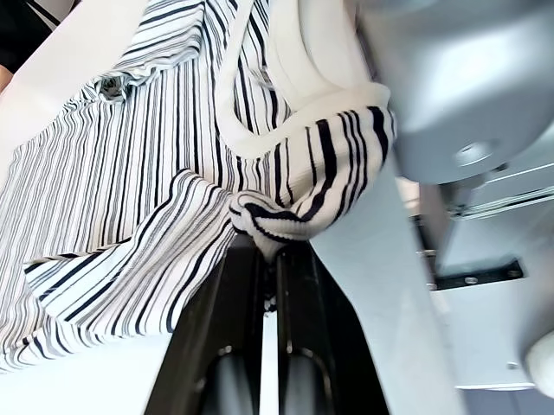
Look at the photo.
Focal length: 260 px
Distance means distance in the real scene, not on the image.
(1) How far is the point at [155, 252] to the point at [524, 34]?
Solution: 20.1 cm.
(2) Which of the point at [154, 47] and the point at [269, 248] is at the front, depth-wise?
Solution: The point at [269, 248].
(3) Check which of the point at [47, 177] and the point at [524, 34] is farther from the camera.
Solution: The point at [47, 177].
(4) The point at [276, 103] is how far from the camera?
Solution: 15.0 cm.
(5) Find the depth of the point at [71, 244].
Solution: 22.6 cm.
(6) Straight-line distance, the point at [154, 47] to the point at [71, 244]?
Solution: 19.4 cm.
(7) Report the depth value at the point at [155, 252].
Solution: 14.3 cm.
